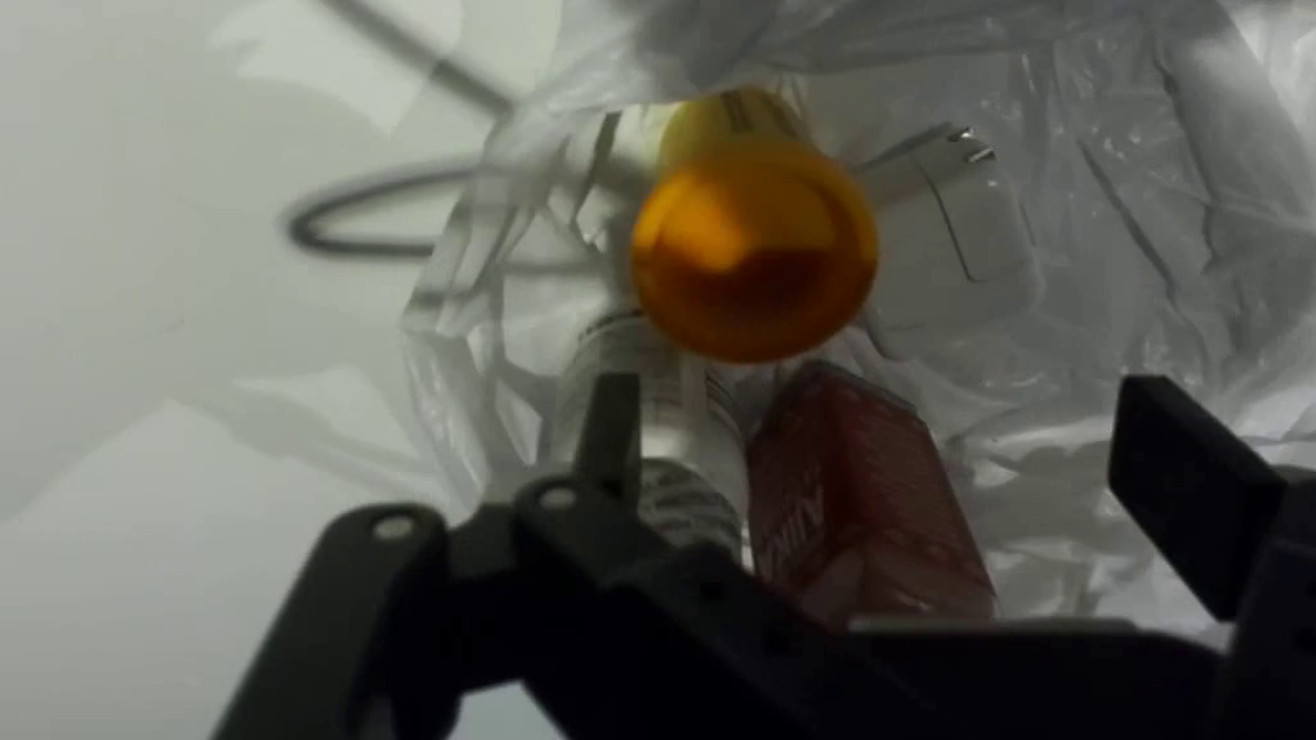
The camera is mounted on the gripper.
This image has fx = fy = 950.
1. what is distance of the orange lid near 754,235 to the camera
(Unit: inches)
7.6 in
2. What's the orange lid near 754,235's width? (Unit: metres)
0.049 m
